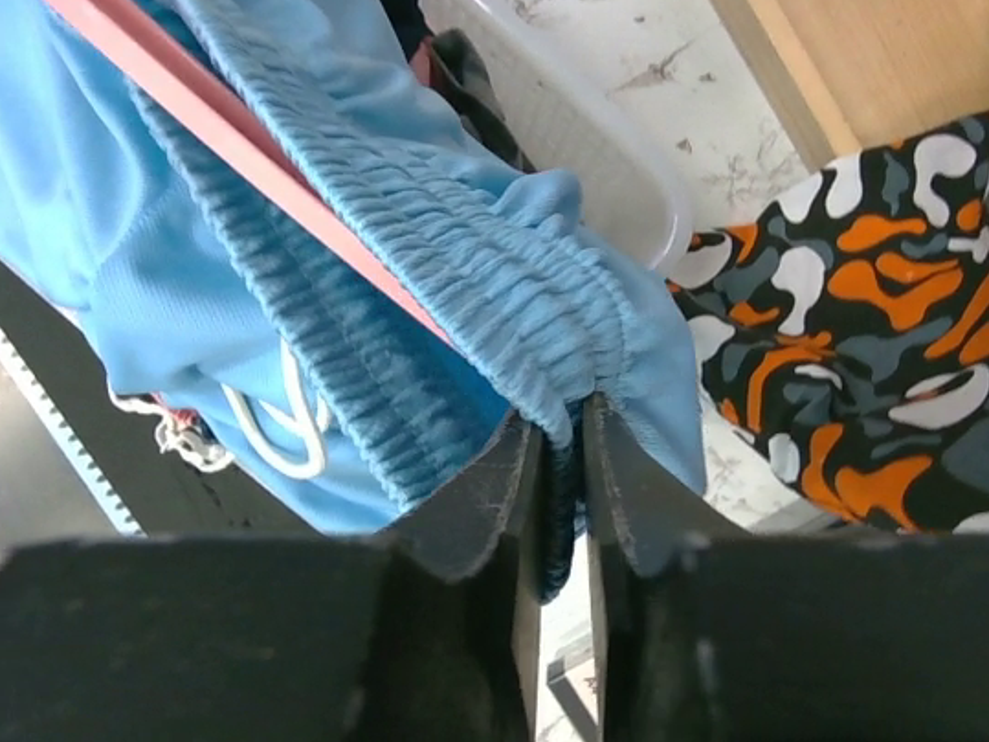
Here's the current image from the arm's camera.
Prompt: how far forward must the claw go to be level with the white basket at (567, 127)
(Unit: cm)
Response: 24.3

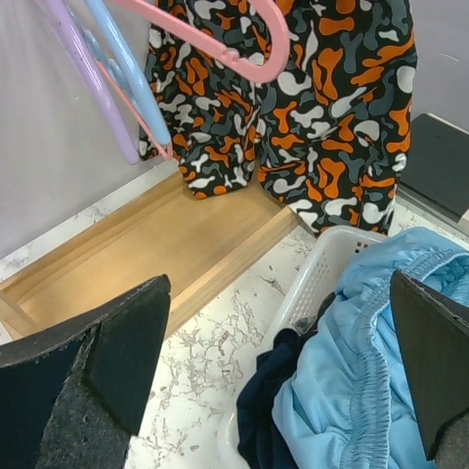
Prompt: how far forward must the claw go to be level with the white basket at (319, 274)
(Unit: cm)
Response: 22.8

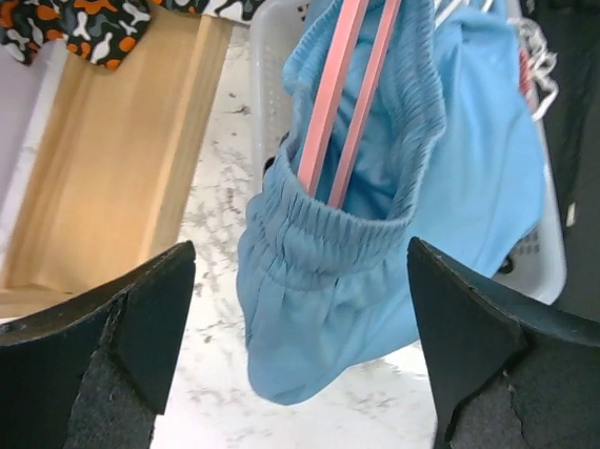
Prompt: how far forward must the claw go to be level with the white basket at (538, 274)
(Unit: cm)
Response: 8.6

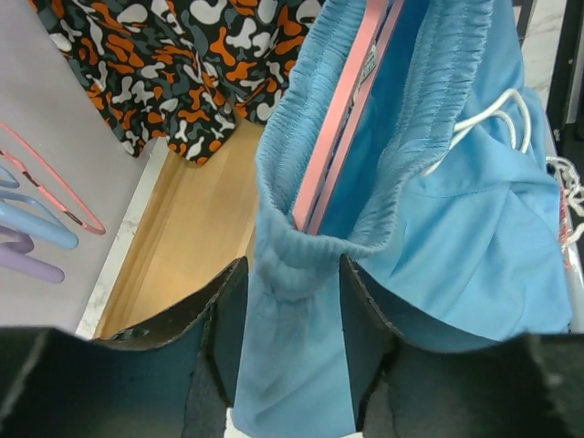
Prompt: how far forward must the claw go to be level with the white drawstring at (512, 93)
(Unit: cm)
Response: 22.3

